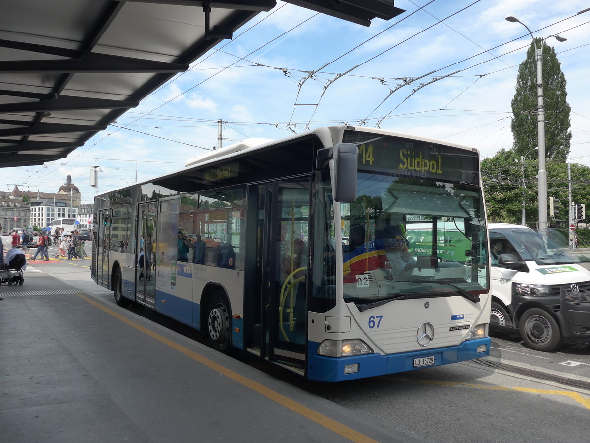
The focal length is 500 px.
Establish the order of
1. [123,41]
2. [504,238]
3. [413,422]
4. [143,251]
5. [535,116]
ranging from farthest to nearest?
1. [535,116]
2. [143,251]
3. [504,238]
4. [123,41]
5. [413,422]

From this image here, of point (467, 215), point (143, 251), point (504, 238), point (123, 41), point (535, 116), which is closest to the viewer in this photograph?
point (467, 215)

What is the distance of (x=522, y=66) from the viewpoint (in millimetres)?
52844

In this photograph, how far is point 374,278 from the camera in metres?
5.04

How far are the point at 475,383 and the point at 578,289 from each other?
2.79 metres

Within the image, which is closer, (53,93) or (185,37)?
(185,37)

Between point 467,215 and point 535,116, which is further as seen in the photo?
point 535,116

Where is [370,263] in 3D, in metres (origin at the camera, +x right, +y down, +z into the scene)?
(0.76, 0.42, 5.02)

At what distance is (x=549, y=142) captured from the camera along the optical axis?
52.0 meters

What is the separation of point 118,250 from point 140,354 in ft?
18.5

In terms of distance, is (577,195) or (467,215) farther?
(577,195)

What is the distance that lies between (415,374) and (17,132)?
9824 mm

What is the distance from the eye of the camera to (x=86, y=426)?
4.30 metres

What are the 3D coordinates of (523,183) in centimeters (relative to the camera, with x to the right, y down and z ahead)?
(1917, -319, 4228)

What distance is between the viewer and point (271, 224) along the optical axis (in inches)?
233

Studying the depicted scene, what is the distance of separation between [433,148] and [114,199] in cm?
896

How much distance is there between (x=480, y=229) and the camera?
5.95 m

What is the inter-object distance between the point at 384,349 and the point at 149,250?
602 centimetres

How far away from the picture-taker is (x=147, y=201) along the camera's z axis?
9.98m

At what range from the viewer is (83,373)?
19.2ft

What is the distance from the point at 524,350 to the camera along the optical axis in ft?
24.7

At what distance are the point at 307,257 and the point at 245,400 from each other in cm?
153

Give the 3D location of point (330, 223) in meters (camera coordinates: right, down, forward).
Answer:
(0.34, 0.02, 4.91)
